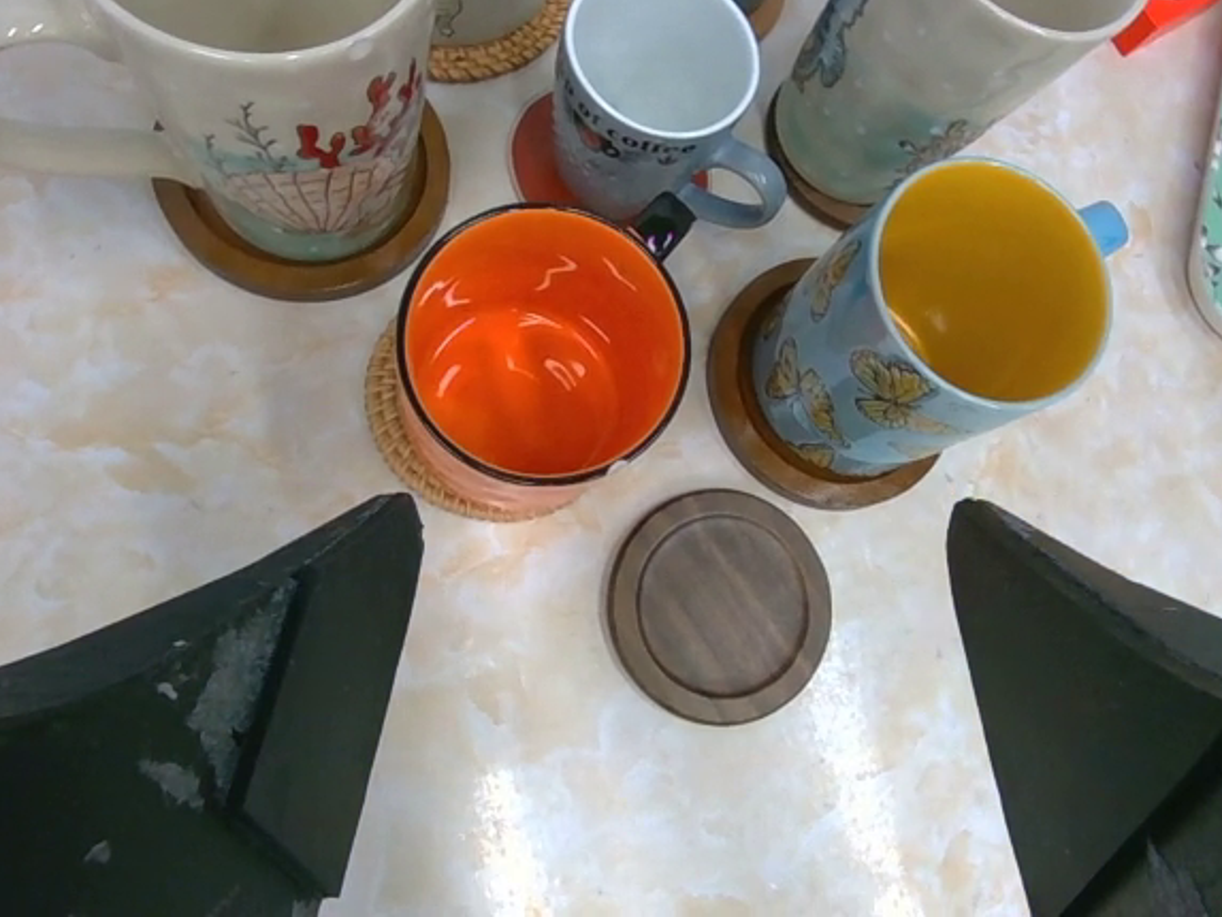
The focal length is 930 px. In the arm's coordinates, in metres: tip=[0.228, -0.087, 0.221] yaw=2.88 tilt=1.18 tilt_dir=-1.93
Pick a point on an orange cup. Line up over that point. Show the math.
Orange cup: pixel (542, 350)
Where the gripper would land: (540, 618)
Offset right in the image ≈ -0.005 m
Offset up in the image ≈ 0.101 m
Image right, in the arm's axes = (cos(yaw), sin(yaw)) = (cos(2.88), sin(2.88)) = (-0.966, 0.259)
Image up, in the arm's axes = (-sin(yaw), cos(yaw)) = (-0.259, -0.966)
Move = offset right × image right + offset up × image up = -0.005 × (-0.966, 0.259) + 0.101 × (-0.259, -0.966) = (-0.021, -0.099) m
Goal = tip + move = (0.228, -0.087) + (-0.021, -0.099) = (0.207, -0.186) m
Length of the move = √((-0.021)² + (-0.099)²) = 0.101 m
Already lined up (within 0.02 m)? 0.101 ≥ 0.02, so no
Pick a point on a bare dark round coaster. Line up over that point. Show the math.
Bare dark round coaster: pixel (717, 604)
Where the gripper would land: (540, 618)
Offset right in the image ≈ 0.068 m
Offset up in the image ≈ 0.007 m
Image right, in the arm's axes = (cos(yaw), sin(yaw)) = (cos(2.88), sin(2.88)) = (-0.966, 0.259)
Image up, in the arm's axes = (-sin(yaw), cos(yaw)) = (-0.259, -0.966)
Move = offset right × image right + offset up × image up = 0.068 × (-0.966, 0.259) + 0.007 × (-0.259, -0.966) = (-0.068, 0.011) m
Goal = tip + move = (0.228, -0.087) + (-0.068, 0.011) = (0.160, -0.076) m
Length of the move = √((-0.068)² + 0.011²) = 0.069 m
Already lined up (within 0.02 m)? 0.069 ≥ 0.02, so no
